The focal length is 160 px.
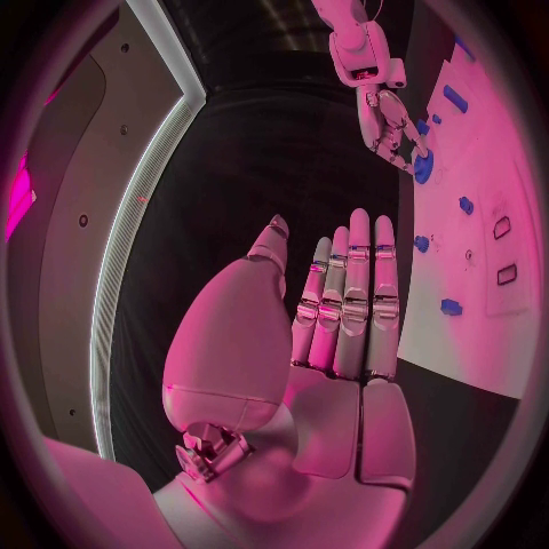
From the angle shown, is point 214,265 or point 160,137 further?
point 160,137

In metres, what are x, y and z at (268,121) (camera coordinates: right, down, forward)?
(-0.048, -0.679, 0.705)

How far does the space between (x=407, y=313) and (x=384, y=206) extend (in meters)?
0.41

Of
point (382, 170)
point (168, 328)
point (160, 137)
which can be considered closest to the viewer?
point (382, 170)

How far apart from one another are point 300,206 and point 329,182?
14.4 cm

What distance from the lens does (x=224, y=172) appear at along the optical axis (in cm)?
70.3

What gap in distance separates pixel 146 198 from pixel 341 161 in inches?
51.22

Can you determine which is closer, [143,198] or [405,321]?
[405,321]

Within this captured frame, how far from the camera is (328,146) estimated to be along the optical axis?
0.58m

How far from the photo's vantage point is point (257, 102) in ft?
2.55

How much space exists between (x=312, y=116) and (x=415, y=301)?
83.4 cm

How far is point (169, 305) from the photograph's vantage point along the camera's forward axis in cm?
65.6

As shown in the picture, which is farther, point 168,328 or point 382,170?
point 168,328

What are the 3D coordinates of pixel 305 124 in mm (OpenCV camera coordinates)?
(147, -608, 638)

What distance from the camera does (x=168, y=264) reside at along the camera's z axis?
2.294 ft

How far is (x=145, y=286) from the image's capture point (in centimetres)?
73.6

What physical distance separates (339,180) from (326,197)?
8.5 cm

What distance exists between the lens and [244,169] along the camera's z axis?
670 millimetres

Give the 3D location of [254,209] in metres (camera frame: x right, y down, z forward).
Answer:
(-0.091, -0.211, 0.610)

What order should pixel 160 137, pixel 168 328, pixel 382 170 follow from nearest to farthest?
pixel 382 170
pixel 168 328
pixel 160 137

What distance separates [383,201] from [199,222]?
798 mm

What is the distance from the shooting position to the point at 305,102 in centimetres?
68.0

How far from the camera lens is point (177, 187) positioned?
0.80 meters
